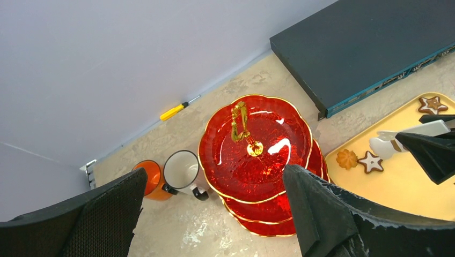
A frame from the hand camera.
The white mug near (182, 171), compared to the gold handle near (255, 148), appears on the left side in the image.
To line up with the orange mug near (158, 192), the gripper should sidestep left.
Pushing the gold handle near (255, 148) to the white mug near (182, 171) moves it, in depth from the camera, farther
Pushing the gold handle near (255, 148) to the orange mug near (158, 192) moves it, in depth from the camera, farther
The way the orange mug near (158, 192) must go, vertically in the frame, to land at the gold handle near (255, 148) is up.
